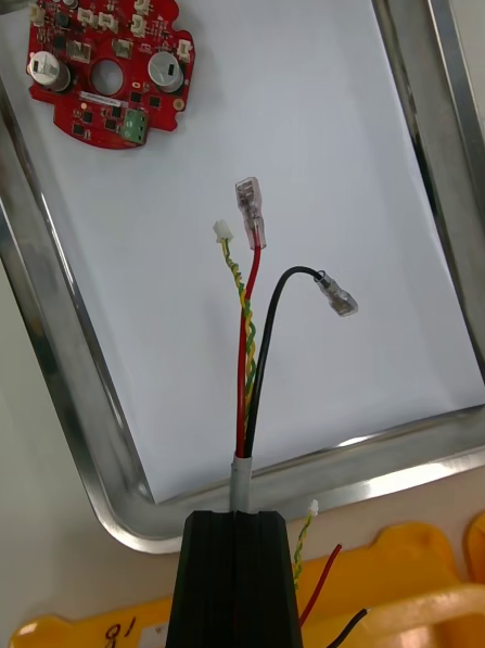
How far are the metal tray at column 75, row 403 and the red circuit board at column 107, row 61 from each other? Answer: 18.9 cm.
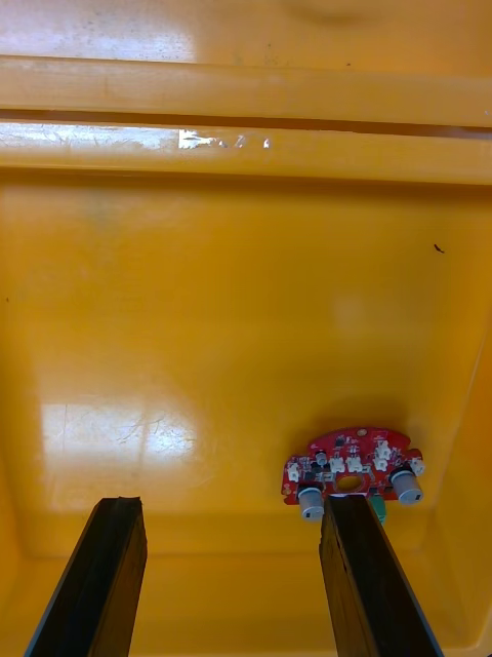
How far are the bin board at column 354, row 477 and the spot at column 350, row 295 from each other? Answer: 12.7 cm.
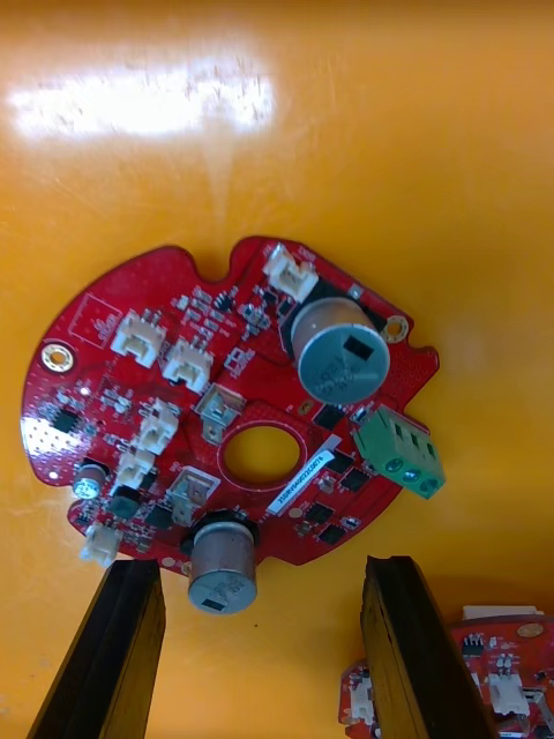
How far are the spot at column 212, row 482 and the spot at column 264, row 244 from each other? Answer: 5.8 cm.
